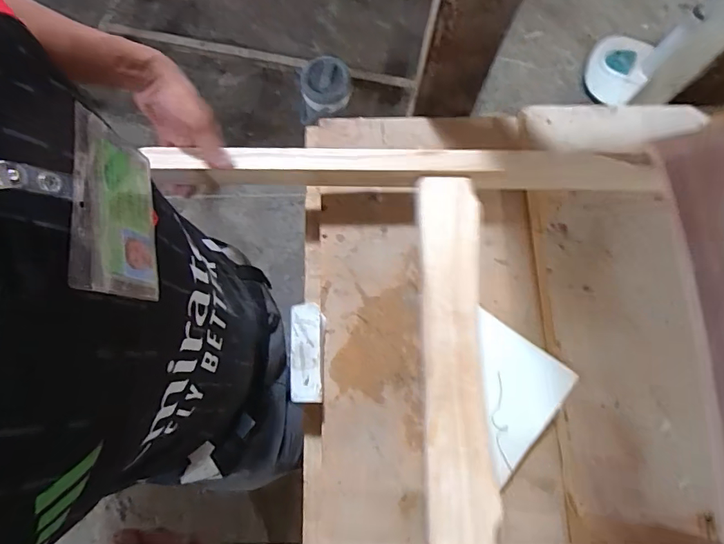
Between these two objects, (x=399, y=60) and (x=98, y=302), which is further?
(x=399, y=60)

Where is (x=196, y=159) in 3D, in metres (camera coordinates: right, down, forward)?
(-0.210, -0.143, 0.585)

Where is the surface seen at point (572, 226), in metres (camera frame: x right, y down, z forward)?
(0.298, -0.064, 0.652)

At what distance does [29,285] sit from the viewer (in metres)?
0.225

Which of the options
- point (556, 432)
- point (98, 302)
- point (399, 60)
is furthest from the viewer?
point (399, 60)

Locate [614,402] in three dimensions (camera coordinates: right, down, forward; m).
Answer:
(0.318, 0.164, 0.579)

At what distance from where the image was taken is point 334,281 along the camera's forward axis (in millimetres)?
649

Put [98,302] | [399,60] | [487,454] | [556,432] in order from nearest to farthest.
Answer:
[98,302]
[487,454]
[556,432]
[399,60]

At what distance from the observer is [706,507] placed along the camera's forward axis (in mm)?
564

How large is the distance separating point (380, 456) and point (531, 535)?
204 mm

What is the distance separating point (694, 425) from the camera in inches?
22.71

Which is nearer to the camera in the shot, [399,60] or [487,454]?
[487,454]

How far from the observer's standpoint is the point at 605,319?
611 mm

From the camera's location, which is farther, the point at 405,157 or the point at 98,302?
the point at 405,157

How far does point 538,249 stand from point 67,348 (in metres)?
0.565

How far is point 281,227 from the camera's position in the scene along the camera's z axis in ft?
5.196

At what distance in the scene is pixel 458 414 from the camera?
0.526 metres

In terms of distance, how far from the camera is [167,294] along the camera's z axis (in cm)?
35.0

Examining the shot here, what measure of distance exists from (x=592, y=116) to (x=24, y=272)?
0.732 metres

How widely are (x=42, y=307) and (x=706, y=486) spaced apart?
72.0 cm

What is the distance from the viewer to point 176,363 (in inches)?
15.07

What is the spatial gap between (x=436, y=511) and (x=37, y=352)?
42.7cm

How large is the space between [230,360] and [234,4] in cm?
188.8
